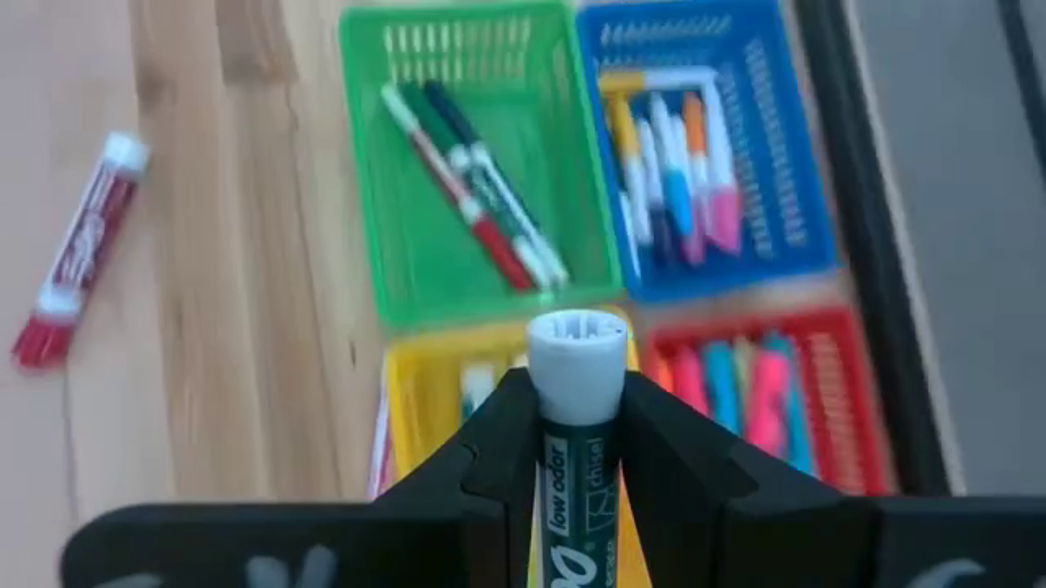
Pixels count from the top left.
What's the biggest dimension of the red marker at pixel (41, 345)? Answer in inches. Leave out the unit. 4.7
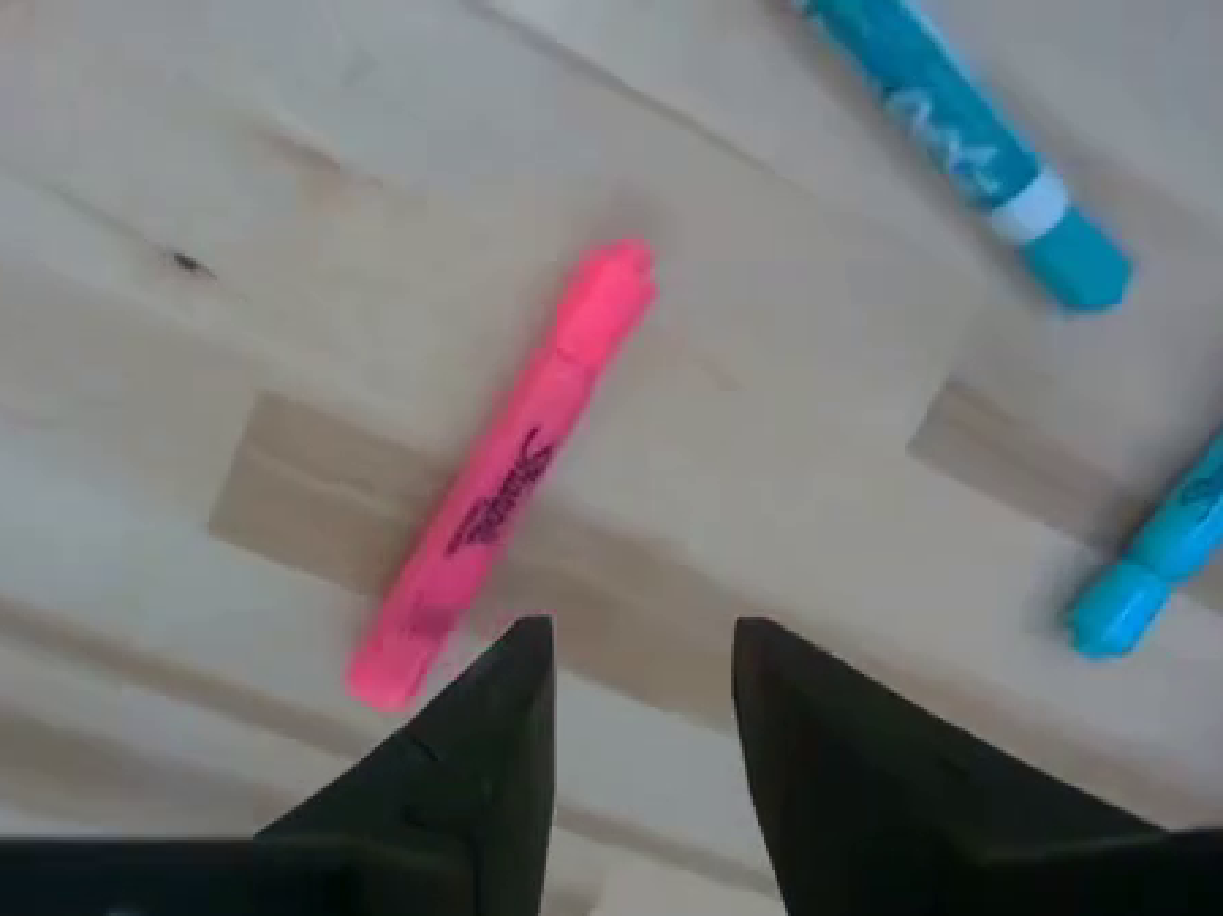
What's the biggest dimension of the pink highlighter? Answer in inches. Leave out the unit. 4.8
